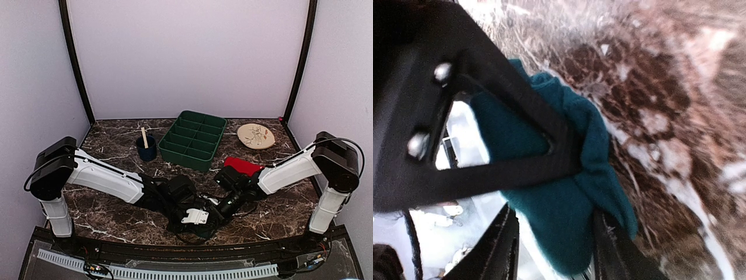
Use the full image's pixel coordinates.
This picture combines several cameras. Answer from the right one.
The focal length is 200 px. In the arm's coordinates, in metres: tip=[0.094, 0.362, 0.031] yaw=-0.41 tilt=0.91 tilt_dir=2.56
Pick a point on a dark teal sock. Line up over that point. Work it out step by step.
Dark teal sock: at (548, 198)
Where the gripper would land: (556, 211)
Gap right in the picture ~ 0.000 m
Gap up in the picture ~ 0.010 m
Picture right, in the arm's axes = (cos(yaw), sin(yaw)) = (cos(-0.41), sin(-0.41)) = (0.917, -0.399)
Picture up, in the arm's axes = (-sin(yaw), cos(yaw)) = (0.399, 0.917)
Move = gap right * picture right + gap up * picture up = 0.000 * (0.917, -0.399) + 0.010 * (0.399, 0.917) = (0.004, 0.009) m
Target = tip + move = (0.094, 0.362) + (0.004, 0.009) = (0.098, 0.371) m
Length of the move = sqrt(0.004**2 + 0.009**2) = 0.010 m
Lined up before moving (within 0.02 m)? 0.010 < 0.02, so yes
